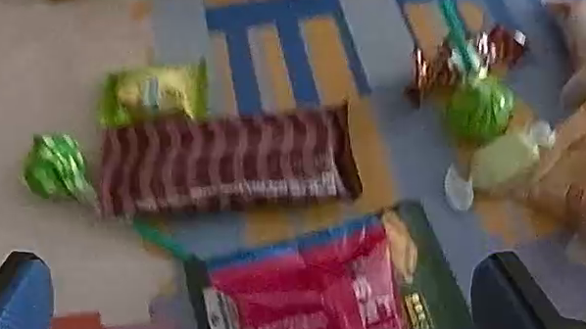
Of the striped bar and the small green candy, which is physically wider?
striped bar
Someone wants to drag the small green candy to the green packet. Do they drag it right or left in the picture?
right
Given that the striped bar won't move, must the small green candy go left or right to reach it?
right
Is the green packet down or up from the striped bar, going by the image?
down
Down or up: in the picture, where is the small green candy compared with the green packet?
up
